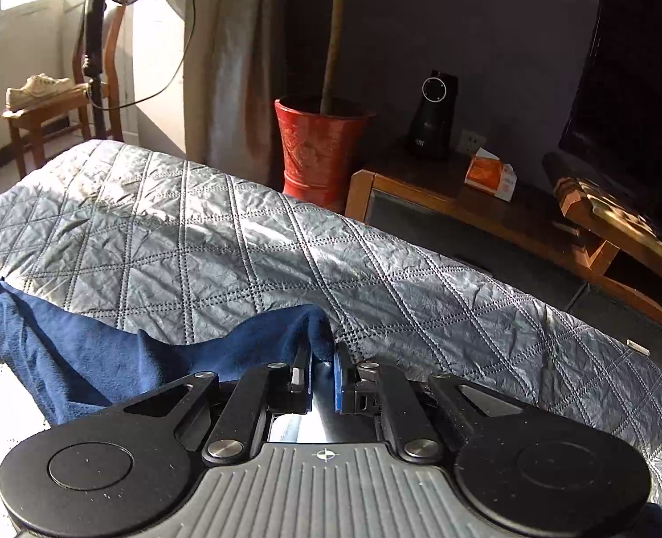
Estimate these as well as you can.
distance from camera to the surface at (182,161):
36.6 cm
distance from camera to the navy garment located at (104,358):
16.6 cm
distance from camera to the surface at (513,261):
66.3 cm
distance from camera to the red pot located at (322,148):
75.3 cm
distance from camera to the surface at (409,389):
8.1 cm
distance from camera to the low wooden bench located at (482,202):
70.9 cm
